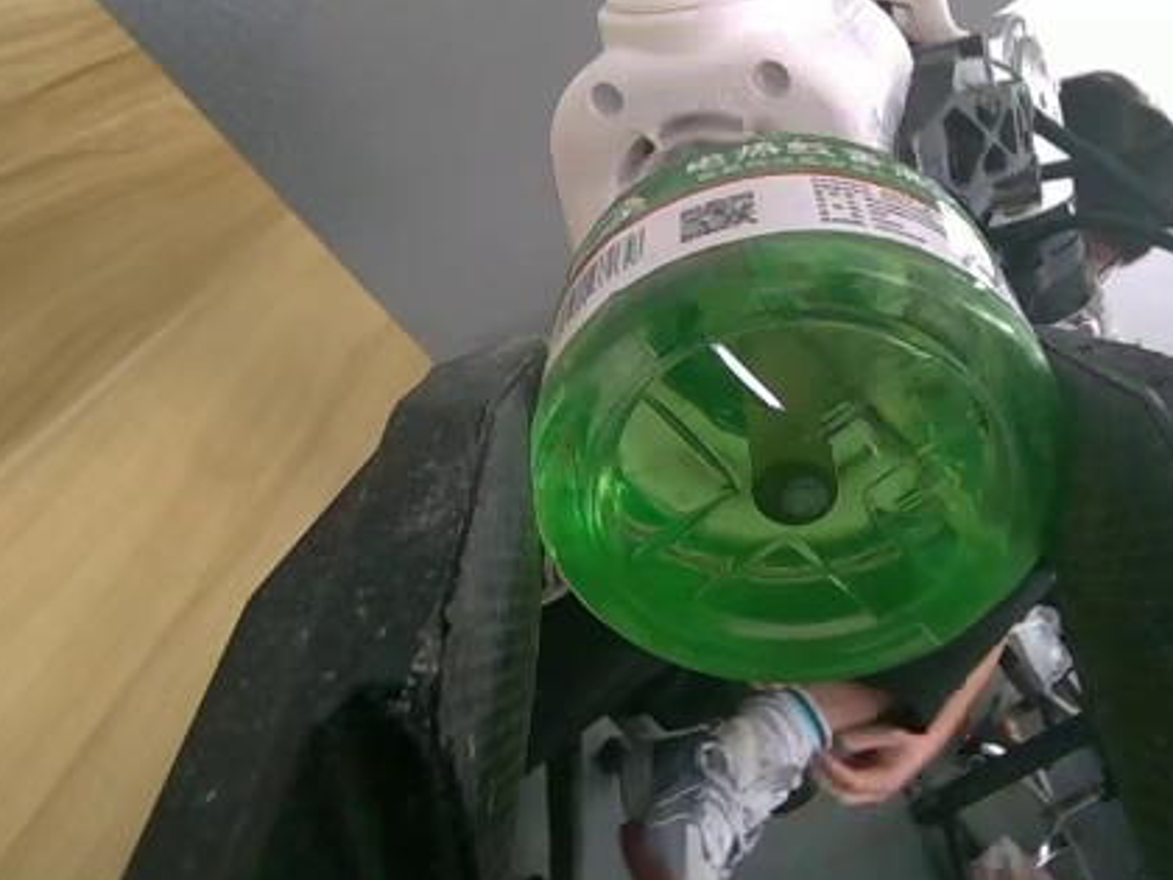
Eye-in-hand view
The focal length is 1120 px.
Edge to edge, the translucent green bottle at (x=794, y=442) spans 41 mm.
